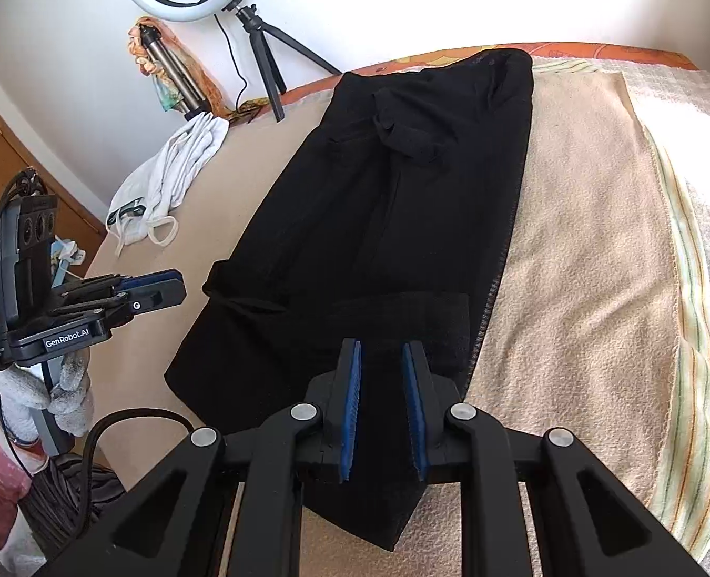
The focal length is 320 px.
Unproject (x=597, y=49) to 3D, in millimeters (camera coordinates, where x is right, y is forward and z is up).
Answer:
(310, 241, 306)

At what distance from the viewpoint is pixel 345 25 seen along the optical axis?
37.6 centimetres

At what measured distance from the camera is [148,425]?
9.13 inches

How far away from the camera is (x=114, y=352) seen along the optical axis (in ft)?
1.072

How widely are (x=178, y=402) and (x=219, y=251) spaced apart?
0.154m

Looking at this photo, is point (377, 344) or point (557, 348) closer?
point (557, 348)

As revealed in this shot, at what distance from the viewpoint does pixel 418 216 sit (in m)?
0.201

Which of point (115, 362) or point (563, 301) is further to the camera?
point (115, 362)

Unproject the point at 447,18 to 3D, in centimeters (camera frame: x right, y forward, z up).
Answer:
(12.2, 32.0, 37.3)

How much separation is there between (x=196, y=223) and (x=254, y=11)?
13.83 inches

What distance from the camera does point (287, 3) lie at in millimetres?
354

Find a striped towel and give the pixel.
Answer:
[690,314]

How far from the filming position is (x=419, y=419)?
0.259 ft

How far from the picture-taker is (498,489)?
5.1 centimetres

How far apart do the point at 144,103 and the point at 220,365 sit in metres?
0.863

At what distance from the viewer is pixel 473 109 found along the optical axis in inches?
9.04

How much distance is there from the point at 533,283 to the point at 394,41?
0.437 metres

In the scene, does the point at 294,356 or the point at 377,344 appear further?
the point at 294,356
